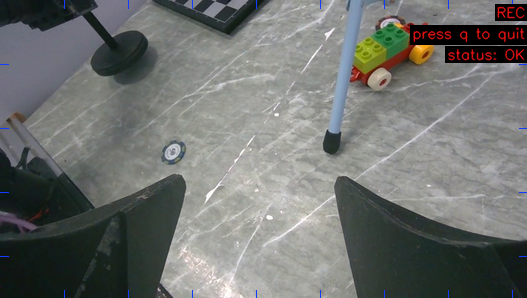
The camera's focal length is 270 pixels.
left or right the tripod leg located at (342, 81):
right
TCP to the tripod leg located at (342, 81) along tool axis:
152 mm
